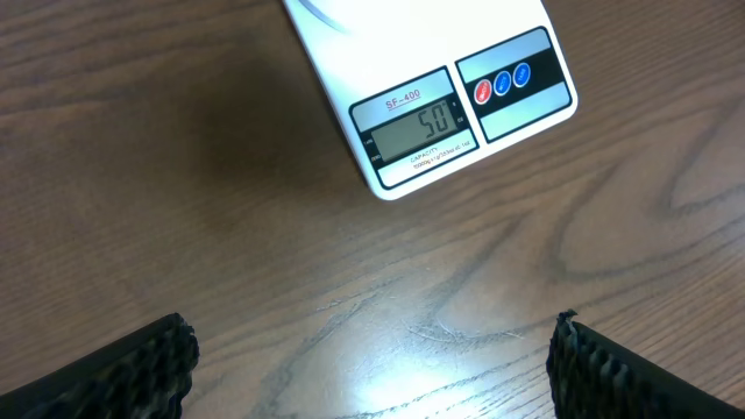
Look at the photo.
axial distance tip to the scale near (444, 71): 17.5 centimeters
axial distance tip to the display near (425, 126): 15.9 centimeters
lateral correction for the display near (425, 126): right
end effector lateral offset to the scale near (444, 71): right 4.2 centimeters
